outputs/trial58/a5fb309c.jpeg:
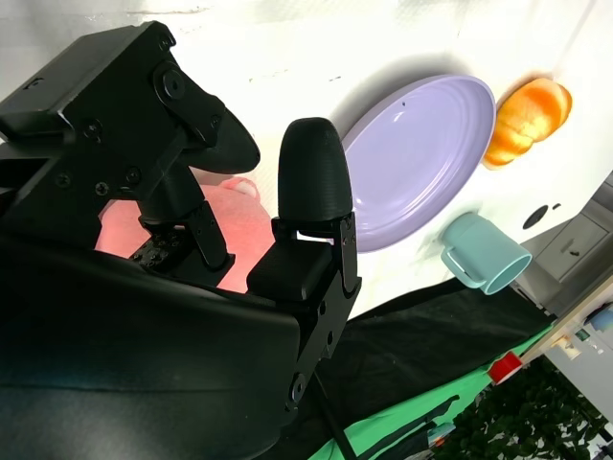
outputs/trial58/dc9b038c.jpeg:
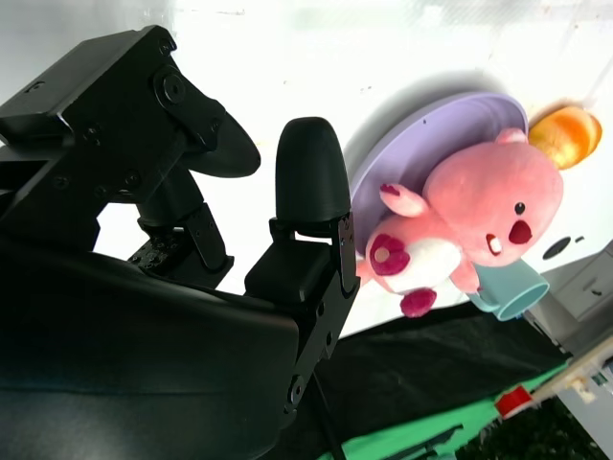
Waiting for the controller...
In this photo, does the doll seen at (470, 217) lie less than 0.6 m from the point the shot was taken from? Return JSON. {"estimate": true}
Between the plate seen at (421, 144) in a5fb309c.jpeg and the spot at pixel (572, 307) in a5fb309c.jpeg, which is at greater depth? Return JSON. {"estimate": "spot at pixel (572, 307) in a5fb309c.jpeg"}
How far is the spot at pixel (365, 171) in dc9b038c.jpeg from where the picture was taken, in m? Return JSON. {"estimate_m": 0.314}
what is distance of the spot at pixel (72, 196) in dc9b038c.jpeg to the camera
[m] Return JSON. {"estimate_m": 0.065}
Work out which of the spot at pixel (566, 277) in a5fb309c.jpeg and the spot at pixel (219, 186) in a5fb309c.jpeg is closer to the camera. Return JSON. {"estimate": "spot at pixel (219, 186) in a5fb309c.jpeg"}
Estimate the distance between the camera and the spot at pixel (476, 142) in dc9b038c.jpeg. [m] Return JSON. {"estimate_m": 0.362}
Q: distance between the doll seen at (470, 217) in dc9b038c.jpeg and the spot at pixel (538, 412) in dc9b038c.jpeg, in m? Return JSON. {"estimate_m": 3.907}
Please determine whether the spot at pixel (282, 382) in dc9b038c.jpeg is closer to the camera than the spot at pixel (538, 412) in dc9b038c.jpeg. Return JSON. {"estimate": true}
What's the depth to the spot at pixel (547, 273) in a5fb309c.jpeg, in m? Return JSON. {"estimate_m": 1.873}
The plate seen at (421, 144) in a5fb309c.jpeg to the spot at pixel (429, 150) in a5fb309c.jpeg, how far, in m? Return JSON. {"estimate_m": 0.018}
